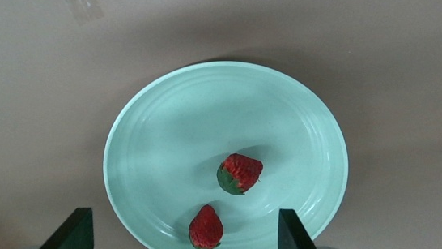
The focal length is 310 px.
Input: Are my finger tips less than 5 cm off from the plate at pixel [155, 158]? Write 1 for yes and 0 for no.
Output: 0
